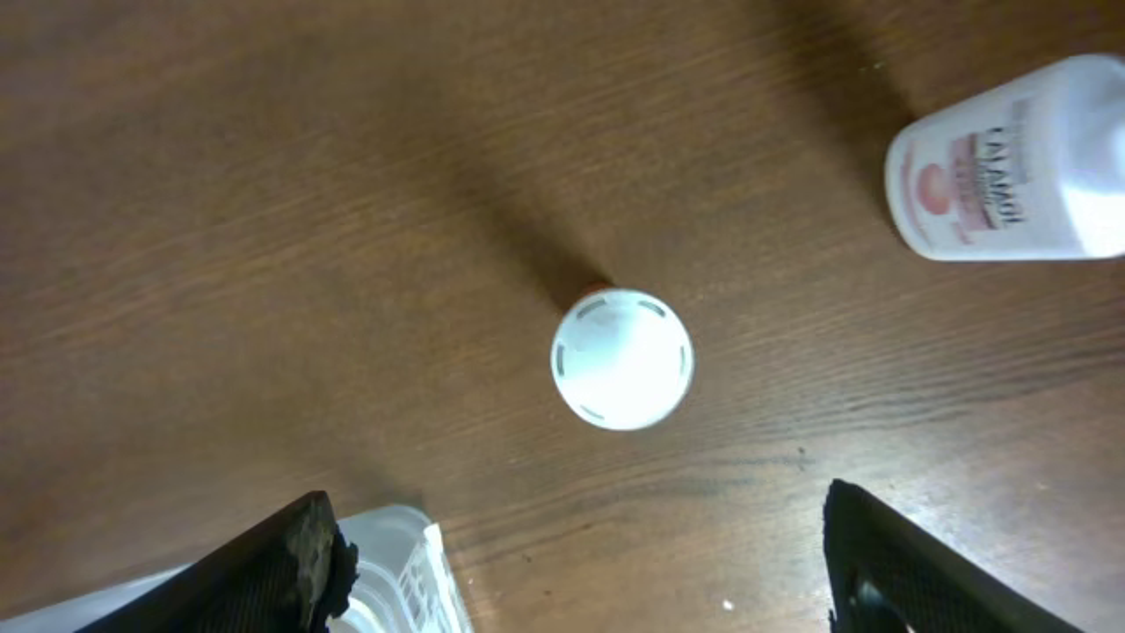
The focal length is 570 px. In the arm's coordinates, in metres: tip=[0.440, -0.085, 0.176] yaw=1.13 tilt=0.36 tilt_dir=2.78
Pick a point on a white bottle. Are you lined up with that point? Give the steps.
White bottle: at (1006, 166)
Going straight down, the gripper lands at: (569, 358)
Offset right in the image: about 0.146 m
Offset up in the image: about 0.078 m
Image right, in the arm's axes = (cos(yaw), sin(yaw)) = (cos(1.13), sin(1.13)) = (0.427, 0.904)
Image up, in the arm's axes = (-sin(yaw), cos(yaw)) = (-0.904, 0.427)
Move = offset right * image right + offset up * image up = 0.146 * (0.427, 0.904) + 0.078 * (-0.904, 0.427) = (-0.008, 0.165) m
New position = tip + move = (0.440, -0.085) + (-0.008, 0.165) = (0.432, 0.080) m
Length of the move = sqrt((-0.008)^2 + 0.165^2) = 0.165 m
Lined up (within 0.02 m)? 0.165 >= 0.02, so no
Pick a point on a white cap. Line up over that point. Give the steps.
White cap: at (623, 357)
Going straight down, the gripper lands at: (569, 358)
Offset right in the image: about 0.014 m
Offset up in the image: about 0.021 m
Image right, in the arm's axes = (cos(yaw), sin(yaw)) = (cos(1.13), sin(1.13)) = (0.427, 0.904)
Image up, in the arm's axes = (-sin(yaw), cos(yaw)) = (-0.904, 0.427)
Move = offset right * image right + offset up * image up = 0.014 * (0.427, 0.904) + 0.021 * (-0.904, 0.427) = (-0.013, 0.022) m
New position = tip + move = (0.440, -0.085) + (-0.013, 0.022) = (0.427, -0.063) m
Length of the move = sqrt((-0.013)^2 + 0.022^2) = 0.026 m
Lined up already (within 0.02 m)? 0.026 >= 0.02, so no
